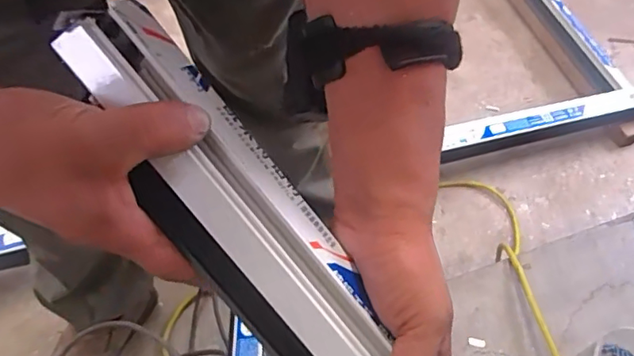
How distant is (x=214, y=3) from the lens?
556 mm

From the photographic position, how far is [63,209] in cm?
27.2

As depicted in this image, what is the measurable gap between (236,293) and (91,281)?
609 mm

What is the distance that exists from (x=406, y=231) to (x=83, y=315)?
68.0cm

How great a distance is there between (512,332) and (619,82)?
872 millimetres

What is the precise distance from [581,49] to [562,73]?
0.08 m

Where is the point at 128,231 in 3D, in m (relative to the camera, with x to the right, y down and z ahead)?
(-0.093, 0.028, 0.285)

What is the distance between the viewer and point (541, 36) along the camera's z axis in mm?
1408

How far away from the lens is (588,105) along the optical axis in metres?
1.21

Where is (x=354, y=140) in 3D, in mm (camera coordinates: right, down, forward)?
(22, -21, 310)

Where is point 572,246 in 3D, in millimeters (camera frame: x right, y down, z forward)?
(371, 99, 736)

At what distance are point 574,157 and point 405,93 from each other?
3.470 feet

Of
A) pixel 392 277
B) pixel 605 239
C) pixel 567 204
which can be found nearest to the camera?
pixel 392 277

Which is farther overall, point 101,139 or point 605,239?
point 605,239

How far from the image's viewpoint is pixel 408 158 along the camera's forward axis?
0.30 meters

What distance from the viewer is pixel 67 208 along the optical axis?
27.1 centimetres

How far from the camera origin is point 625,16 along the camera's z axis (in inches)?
62.06

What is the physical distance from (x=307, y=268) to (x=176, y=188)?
81mm

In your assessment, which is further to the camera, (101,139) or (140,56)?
(140,56)

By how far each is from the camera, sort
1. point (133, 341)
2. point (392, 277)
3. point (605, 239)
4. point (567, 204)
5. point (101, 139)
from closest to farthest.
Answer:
point (101, 139) < point (392, 277) < point (605, 239) < point (133, 341) < point (567, 204)

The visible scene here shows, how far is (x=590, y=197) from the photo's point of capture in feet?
3.72

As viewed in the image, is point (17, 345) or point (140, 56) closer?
point (140, 56)

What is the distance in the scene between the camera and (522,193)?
3.744ft
